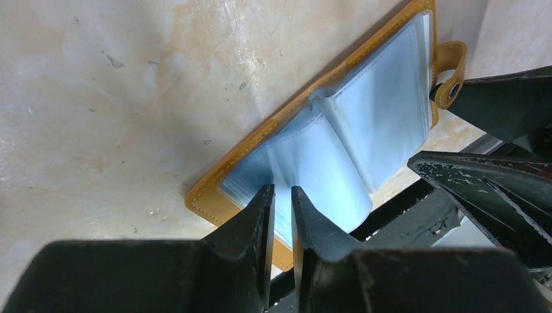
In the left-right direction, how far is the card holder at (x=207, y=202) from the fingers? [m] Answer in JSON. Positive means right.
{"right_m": -0.035}
